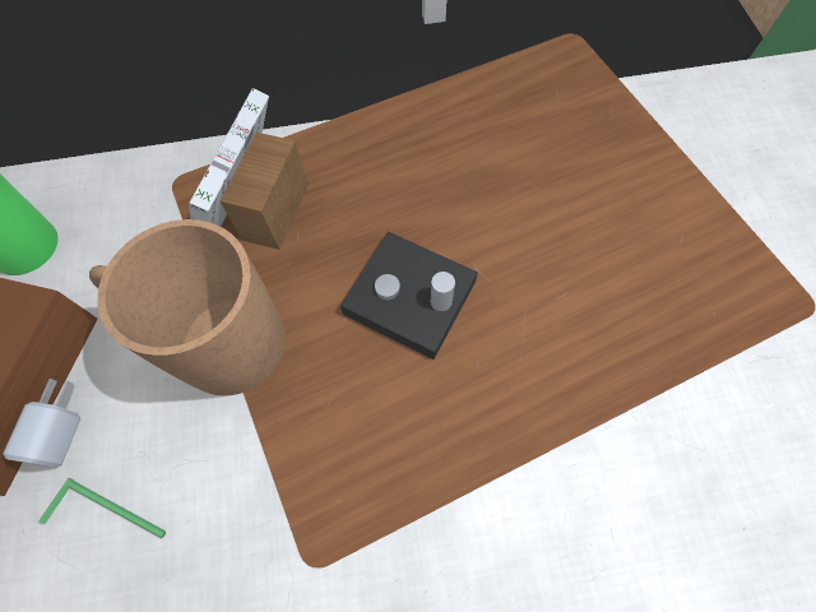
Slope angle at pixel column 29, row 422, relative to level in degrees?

0°

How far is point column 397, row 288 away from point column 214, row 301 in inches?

6 inches

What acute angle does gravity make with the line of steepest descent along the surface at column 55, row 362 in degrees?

0°

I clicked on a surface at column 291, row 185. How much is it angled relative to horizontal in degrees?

90°

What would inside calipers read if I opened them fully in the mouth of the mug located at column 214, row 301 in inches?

3 inches

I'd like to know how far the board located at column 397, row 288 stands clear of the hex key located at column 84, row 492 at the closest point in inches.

8 inches

